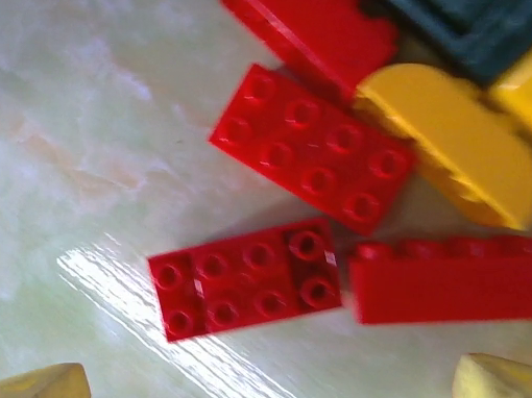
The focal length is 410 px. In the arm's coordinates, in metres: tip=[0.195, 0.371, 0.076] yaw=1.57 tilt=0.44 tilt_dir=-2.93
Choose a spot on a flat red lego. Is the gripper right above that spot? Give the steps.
Flat red lego: pixel (244, 280)
Spot straight below the gripper: (283, 326)
Gap right in the image: about -0.013 m
Gap up in the image: about 0.016 m
Image right, in the arm's axes = (cos(yaw), sin(yaw)) = (cos(1.57), sin(1.57)) = (0.001, 1.000)
Image up, in the arm's axes = (-sin(yaw), cos(yaw)) = (-1.000, 0.001)
Move = gap right * image right + gap up * image up = -0.013 * (0.001, 1.000) + 0.016 * (-1.000, 0.001) = (-0.016, -0.013) m
New position = tip + move = (0.195, 0.371) + (-0.016, -0.013) = (0.179, 0.358) m
Distance to move = sqrt((-0.016)^2 + (-0.013)^2) = 0.021 m
Lined up (within 0.02 m)? 0.021 >= 0.02, so no
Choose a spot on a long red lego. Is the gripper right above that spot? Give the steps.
Long red lego: pixel (461, 280)
Spot straight below the gripper: (283, 326)
Gap right in the image: about 0.054 m
Gap up in the image: about 0.016 m
Image right, in the arm's axes = (cos(yaw), sin(yaw)) = (cos(1.57), sin(1.57)) = (0.001, 1.000)
Image up, in the arm's axes = (-sin(yaw), cos(yaw)) = (-1.000, 0.001)
Move = gap right * image right + gap up * image up = 0.054 * (0.001, 1.000) + 0.016 * (-1.000, 0.001) = (-0.016, 0.054) m
New position = tip + move = (0.195, 0.371) + (-0.016, 0.054) = (0.179, 0.425) m
Distance to move = sqrt((-0.016)^2 + 0.054^2) = 0.056 m
Lined up (within 0.02 m)? 0.056 >= 0.02, so no
